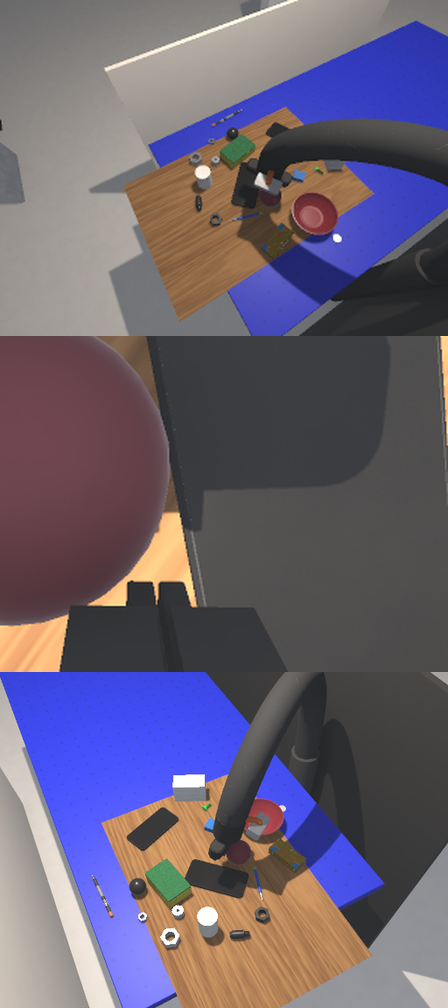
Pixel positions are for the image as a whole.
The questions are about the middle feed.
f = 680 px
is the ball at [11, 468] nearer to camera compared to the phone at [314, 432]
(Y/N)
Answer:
Y
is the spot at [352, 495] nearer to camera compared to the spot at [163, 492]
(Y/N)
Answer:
N
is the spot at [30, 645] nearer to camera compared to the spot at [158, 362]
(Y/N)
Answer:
N
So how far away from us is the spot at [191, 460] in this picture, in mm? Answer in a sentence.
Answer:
The depth is 179 mm.
